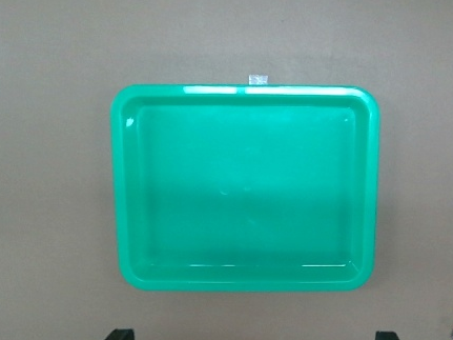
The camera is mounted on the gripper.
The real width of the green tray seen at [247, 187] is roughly 33 cm.
